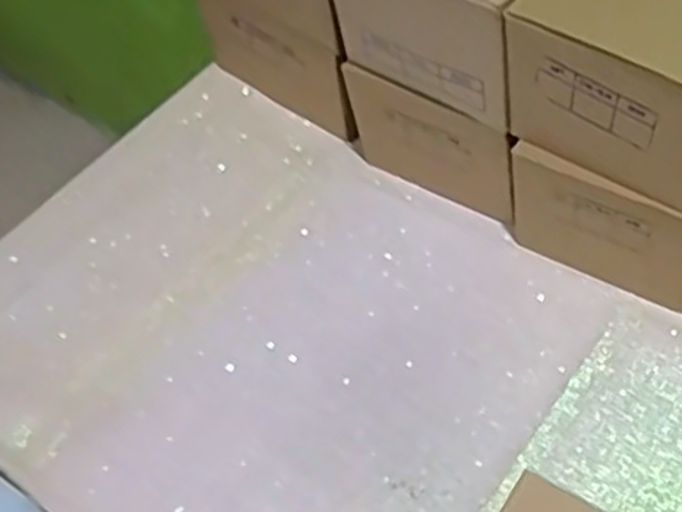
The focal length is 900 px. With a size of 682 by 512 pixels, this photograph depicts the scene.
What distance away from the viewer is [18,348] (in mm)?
695

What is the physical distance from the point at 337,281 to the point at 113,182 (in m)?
0.20

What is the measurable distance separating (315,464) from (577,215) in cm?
24.1

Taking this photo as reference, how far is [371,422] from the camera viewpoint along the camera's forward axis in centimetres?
61.1

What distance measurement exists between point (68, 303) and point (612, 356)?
397 millimetres

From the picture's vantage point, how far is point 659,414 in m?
0.55

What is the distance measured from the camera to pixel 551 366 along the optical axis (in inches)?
23.65

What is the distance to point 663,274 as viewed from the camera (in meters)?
0.59

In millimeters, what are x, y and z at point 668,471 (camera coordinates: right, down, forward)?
(204, 135, 531)

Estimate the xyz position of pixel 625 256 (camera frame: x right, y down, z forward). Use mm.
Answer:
(195, 0, 600)

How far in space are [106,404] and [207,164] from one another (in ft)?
0.67

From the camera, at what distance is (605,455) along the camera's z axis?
54.5 cm

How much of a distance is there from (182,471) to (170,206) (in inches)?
8.81

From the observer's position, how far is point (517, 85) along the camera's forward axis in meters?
0.56

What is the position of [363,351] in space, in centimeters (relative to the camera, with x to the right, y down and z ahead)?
(1.8, 7.0, 65.3)

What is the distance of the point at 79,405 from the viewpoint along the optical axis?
0.67 metres

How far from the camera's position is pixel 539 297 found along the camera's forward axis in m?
0.64

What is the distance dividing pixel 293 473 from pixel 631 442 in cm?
22.2
